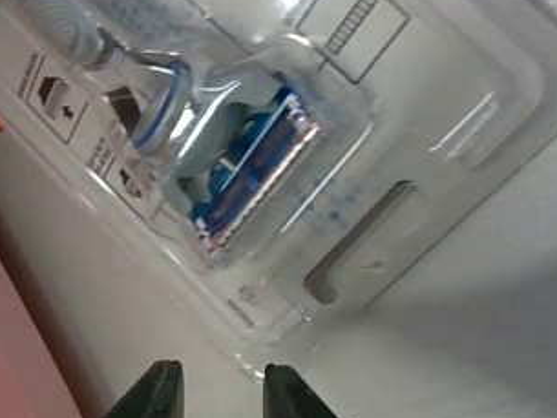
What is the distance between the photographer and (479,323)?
5.53 inches

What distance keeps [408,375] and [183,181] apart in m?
0.063

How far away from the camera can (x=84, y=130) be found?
0.572ft

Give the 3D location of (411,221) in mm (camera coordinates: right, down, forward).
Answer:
(26, 3, 144)

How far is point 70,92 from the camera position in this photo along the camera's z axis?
172 millimetres

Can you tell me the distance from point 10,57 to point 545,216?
5.04 inches

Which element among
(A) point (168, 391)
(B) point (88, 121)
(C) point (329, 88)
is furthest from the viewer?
(B) point (88, 121)

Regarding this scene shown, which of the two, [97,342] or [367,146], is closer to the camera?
[367,146]

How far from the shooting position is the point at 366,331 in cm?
15.8

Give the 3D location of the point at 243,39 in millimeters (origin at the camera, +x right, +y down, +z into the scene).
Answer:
(-7, -34, 147)

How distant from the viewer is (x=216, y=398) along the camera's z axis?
0.194m

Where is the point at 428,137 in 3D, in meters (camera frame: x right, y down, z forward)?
(0.027, -0.013, 0.137)

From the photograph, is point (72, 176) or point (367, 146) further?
point (72, 176)

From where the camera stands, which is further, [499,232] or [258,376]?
[258,376]

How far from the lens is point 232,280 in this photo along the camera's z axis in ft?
0.575

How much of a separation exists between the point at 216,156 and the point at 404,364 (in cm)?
5.9

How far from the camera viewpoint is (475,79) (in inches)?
5.07

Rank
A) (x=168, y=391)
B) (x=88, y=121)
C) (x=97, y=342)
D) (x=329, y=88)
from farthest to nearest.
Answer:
(x=97, y=342) > (x=88, y=121) > (x=329, y=88) > (x=168, y=391)

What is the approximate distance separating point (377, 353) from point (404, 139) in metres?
0.048

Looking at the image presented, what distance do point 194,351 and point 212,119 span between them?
79 millimetres

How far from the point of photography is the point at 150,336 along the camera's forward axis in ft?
0.678

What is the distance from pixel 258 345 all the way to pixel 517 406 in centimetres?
6.4

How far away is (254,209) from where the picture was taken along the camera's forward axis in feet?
0.489
